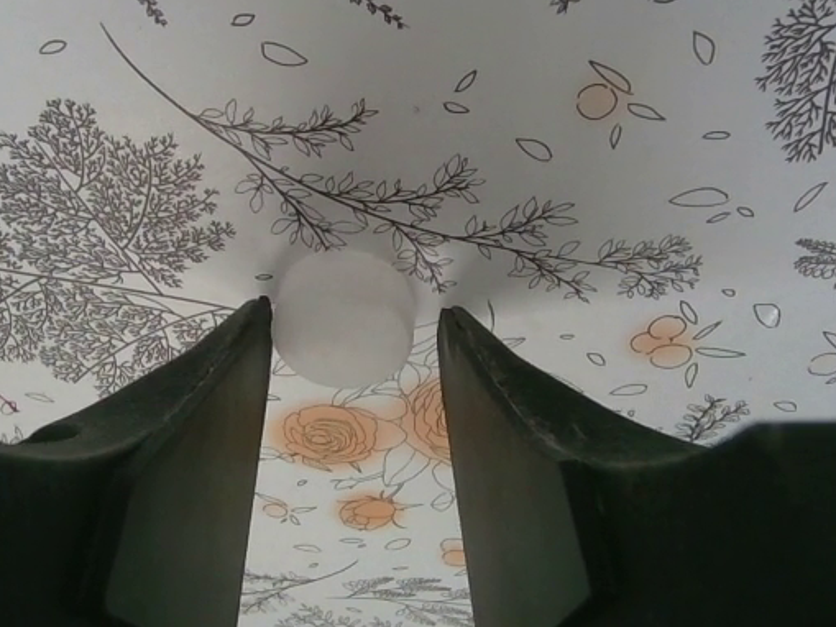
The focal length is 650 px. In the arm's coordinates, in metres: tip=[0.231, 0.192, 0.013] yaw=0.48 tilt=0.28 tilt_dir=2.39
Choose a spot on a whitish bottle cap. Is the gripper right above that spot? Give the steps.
Whitish bottle cap: at (342, 315)
Where the gripper would land: (353, 316)
Offset right in the picture ≈ -0.001 m
Offset up in the picture ≈ 0.009 m
Picture right, in the arm's axes = (cos(yaw), sin(yaw)) = (cos(0.48), sin(0.48)) = (0.887, 0.462)
Picture up, in the arm's axes = (-sin(yaw), cos(yaw)) = (-0.462, 0.887)
Move = offset right · picture right + offset up · picture up = -0.001 · (0.887, 0.462) + 0.009 · (-0.462, 0.887) = (-0.005, 0.008) m
New position = tip + move = (0.231, 0.192) + (-0.005, 0.008) = (0.226, 0.200) m
Distance to move = √((-0.005)² + 0.008²) = 0.009 m
Lined up (within 0.02 m)? 0.009 < 0.02, so yes
